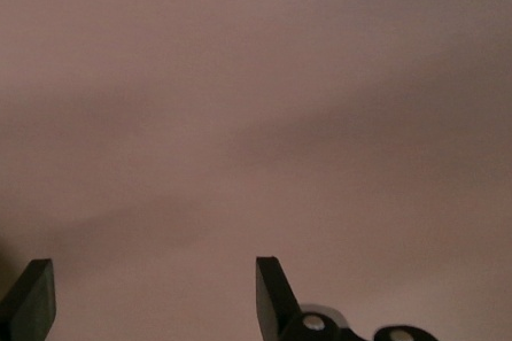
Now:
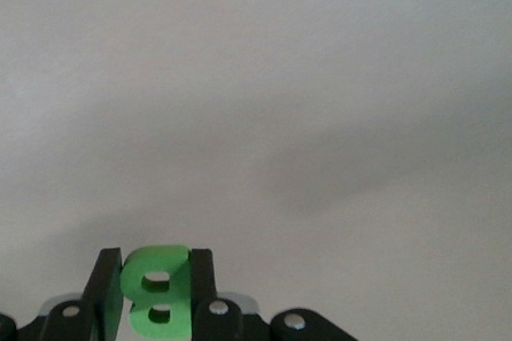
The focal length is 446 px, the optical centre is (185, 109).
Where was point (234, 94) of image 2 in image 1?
[264, 21]
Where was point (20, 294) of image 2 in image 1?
[39, 195]
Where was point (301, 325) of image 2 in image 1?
on the gripper
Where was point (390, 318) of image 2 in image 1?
[358, 214]
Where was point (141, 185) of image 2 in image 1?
[172, 95]
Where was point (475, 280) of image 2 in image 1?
[420, 184]
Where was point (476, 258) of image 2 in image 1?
[423, 167]
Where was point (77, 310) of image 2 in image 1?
on the gripper
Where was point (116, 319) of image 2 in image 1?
on the gripper
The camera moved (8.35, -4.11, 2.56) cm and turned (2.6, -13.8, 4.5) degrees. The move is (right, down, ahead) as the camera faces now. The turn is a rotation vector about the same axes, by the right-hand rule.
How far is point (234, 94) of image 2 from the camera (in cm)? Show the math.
Match in image 1: (264, 21)
Lens distortion: small
Without the rotation = (264, 21) rotated by (-2.6, 13.8, -4.5) degrees = (374, 26)
Parallax in x = 374 - 234 = 140 px
Pixels from centre = 374 - 185 = 189 px
Depth = (focal length * move right - pixels from centre * move ahead) / parallax = (446 * 8.35 - 189 * 2.56) / 140 = (3724.1 - 483.84) / 140 = 3240.26 / 140 = 23.1 cm
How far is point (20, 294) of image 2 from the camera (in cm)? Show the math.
Match in image 1: (39, 195)
Lens distortion: small
Without the rotation = (39, 195) rotated by (-2.6, 13.8, -4.5) degrees = (158, 219)
Parallax in x = 158 - 20 = 138 px
Pixels from centre = 158 - 185 = -27 px
Depth = (focal length * move right - pixels from centre * move ahead) / parallax = (446 * 8.35 - (-27) * 2.56) / 138 = (3724.1 - (-69.12)) / 138 = 3793.22 / 138 = 27.5 cm
